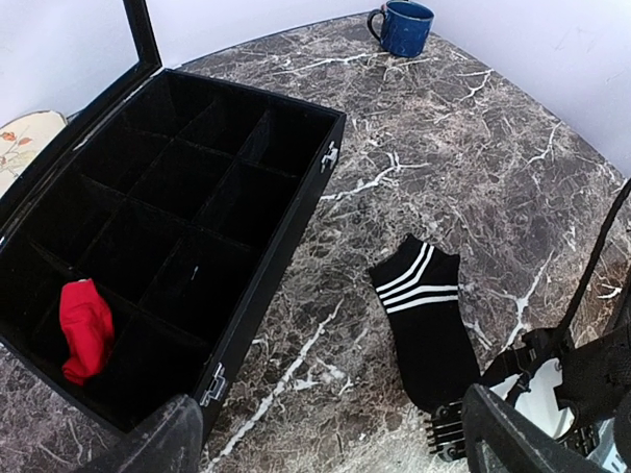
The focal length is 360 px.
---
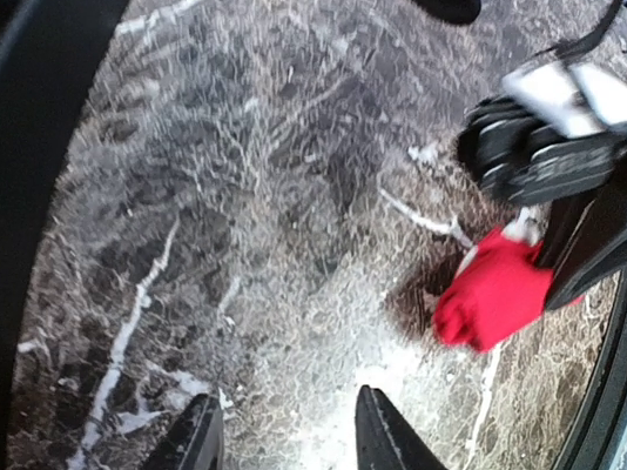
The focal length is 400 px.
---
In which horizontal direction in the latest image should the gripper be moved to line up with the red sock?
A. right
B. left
A
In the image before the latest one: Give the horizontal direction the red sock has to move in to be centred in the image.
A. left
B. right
B
